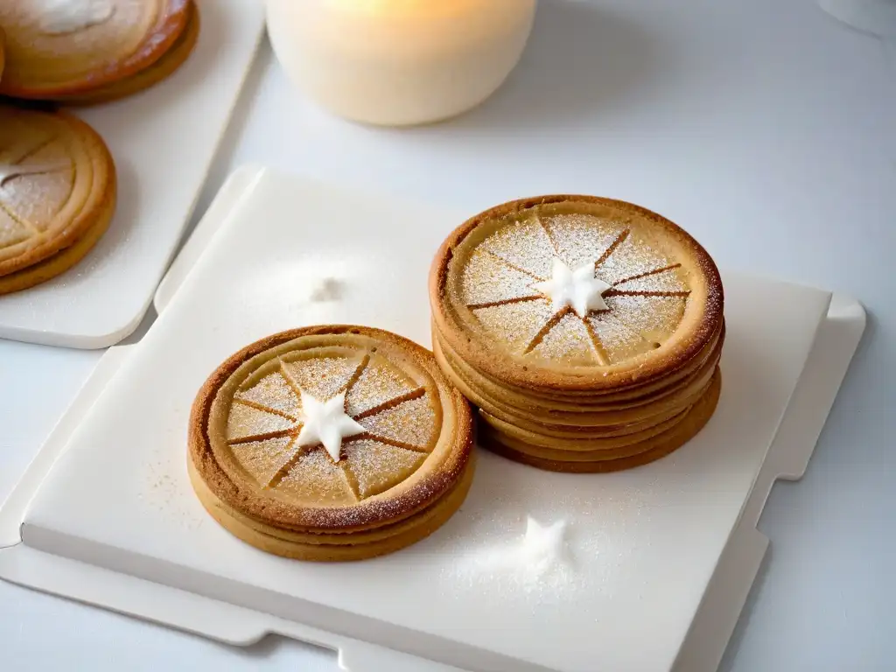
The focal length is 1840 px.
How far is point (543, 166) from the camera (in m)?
0.59
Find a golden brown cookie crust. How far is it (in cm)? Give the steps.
Location: (574, 377)
Endpoints: (432, 297), (722, 307)
Span in the image = √((722 − 432)² + (307 − 297)²) = 290 px
Physical span ≈ 7.4 cm
Distance from the camera = focal length × physical span ÷ span in the image = 1840 × 7.4 ÷ 290 = 47.0 cm
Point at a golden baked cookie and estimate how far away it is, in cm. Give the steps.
Location: (580, 330)
Endpoints: (435, 260), (711, 395)
Span in the image = √((711 − 435)² + (395 − 260)²) = 307 px
Physical span ≈ 7.8 cm
Distance from the camera = focal length × physical span ÷ span in the image = 1840 × 7.8 ÷ 307 = 46.7 cm
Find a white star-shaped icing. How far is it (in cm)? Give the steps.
Location: (574, 289)
Endpoints: (535, 283), (608, 306)
Span in the image = √((608 − 535)² + (306 − 283)²) = 77 px
Physical span ≈ 2.0 cm
Distance from the camera = focal length × physical span ÷ span in the image = 1840 × 2.0 ÷ 77 = 47.8 cm
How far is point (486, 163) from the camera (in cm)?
58.7
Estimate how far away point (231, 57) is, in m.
0.61
